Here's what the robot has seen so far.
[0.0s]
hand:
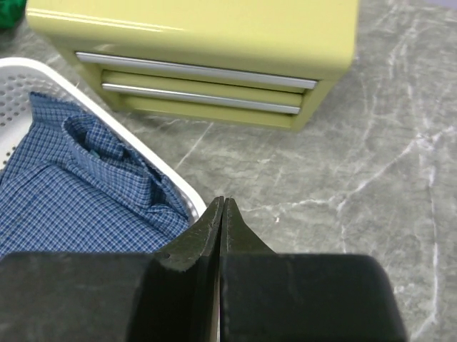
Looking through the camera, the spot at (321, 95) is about 11.8 inches away.
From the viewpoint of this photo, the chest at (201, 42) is 9.1 inches away.
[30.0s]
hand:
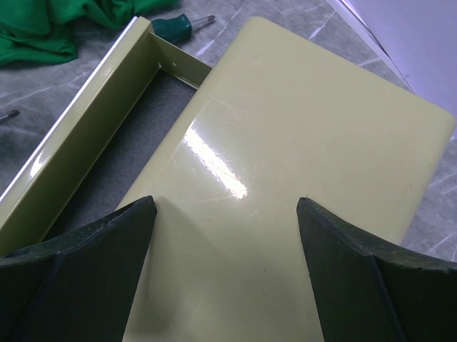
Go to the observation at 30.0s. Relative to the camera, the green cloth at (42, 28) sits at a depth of 12.2 inches.
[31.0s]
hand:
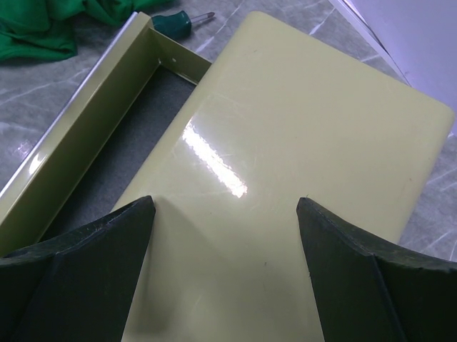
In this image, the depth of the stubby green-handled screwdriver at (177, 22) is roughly 13.4 inches.
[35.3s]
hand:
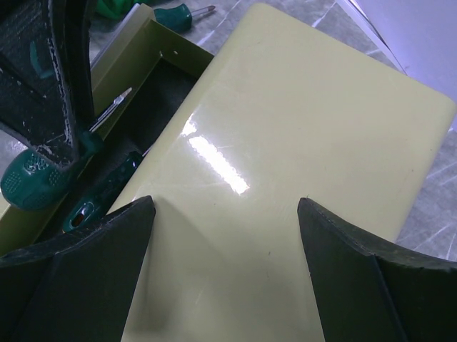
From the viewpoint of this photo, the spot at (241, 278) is 5.7 inches away.
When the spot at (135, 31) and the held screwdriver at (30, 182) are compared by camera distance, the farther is the spot at (135, 31).
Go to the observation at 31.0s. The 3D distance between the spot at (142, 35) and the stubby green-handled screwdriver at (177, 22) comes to 5.5 inches.
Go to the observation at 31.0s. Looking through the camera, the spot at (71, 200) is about 9.9 inches away.
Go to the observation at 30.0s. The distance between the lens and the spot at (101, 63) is 8.4 inches.
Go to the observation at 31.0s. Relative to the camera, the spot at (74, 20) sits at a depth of 14.0 inches.
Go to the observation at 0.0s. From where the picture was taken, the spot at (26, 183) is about 13.1 inches away.
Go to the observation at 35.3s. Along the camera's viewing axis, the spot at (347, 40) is 15.3 inches out.
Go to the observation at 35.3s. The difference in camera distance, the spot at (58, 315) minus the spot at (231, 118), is -3.5 inches.
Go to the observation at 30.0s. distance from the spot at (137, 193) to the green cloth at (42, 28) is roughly 11.1 inches
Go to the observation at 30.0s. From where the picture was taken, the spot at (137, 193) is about 6.1 inches away.
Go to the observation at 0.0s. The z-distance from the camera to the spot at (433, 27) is 18.0 inches.
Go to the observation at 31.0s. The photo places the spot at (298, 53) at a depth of 6.6 inches.
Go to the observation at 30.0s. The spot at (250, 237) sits 5.8 inches from the camera.
